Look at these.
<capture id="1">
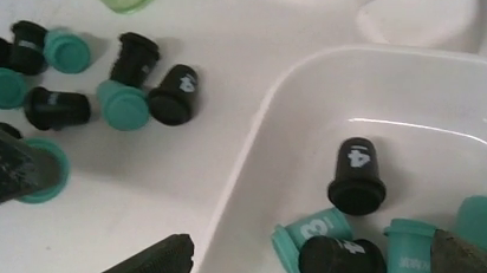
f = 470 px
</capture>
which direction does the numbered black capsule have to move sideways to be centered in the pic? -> Left
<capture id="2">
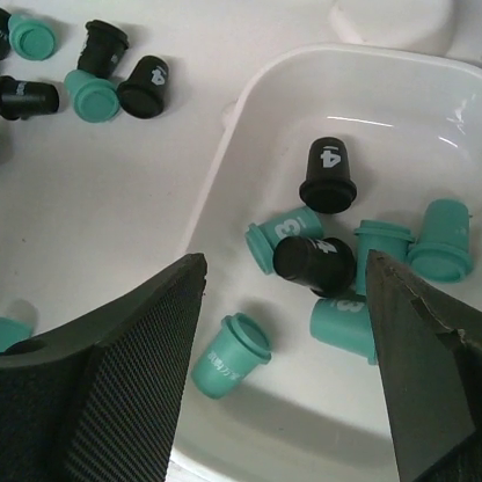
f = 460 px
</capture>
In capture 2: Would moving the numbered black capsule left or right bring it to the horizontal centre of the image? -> Left
